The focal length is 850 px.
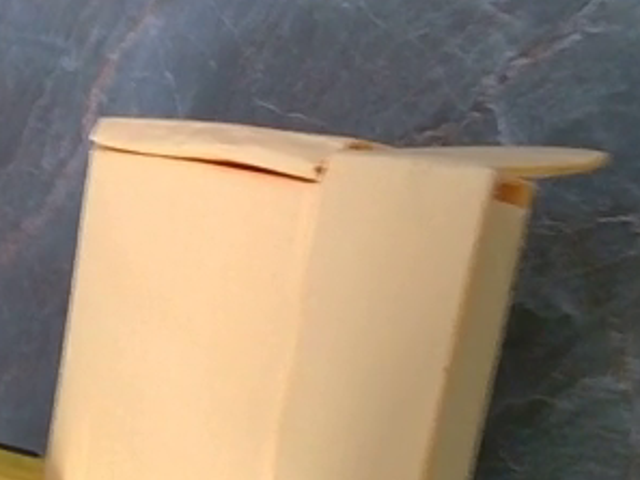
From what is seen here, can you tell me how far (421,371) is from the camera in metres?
0.12

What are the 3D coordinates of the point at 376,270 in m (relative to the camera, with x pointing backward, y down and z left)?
(-0.129, 0.005, -0.008)

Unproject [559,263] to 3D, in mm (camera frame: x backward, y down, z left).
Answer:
(-161, 5, -43)

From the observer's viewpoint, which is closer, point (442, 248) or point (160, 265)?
point (442, 248)

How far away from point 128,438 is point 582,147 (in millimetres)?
110

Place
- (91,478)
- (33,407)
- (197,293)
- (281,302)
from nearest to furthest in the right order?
(281,302)
(197,293)
(91,478)
(33,407)

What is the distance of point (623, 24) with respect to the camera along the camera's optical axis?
15.7 centimetres

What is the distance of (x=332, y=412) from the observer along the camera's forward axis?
13.4 cm

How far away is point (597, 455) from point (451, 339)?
5.2 centimetres

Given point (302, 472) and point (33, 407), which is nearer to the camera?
point (302, 472)

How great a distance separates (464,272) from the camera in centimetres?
11.7

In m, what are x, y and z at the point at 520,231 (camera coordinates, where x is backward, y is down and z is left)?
(-0.122, -0.001, -0.027)

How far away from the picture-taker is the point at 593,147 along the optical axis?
0.16m

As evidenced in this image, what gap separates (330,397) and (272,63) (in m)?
0.11

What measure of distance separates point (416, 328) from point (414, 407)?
0.01 m

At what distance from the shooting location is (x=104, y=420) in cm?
19.2

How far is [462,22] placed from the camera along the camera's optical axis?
18.1 cm

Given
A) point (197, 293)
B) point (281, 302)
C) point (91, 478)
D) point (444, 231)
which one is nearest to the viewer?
point (444, 231)

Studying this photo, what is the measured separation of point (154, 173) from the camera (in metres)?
0.18

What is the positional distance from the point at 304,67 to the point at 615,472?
0.384ft

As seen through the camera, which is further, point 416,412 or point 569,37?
point 569,37

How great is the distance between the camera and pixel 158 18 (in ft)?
0.85
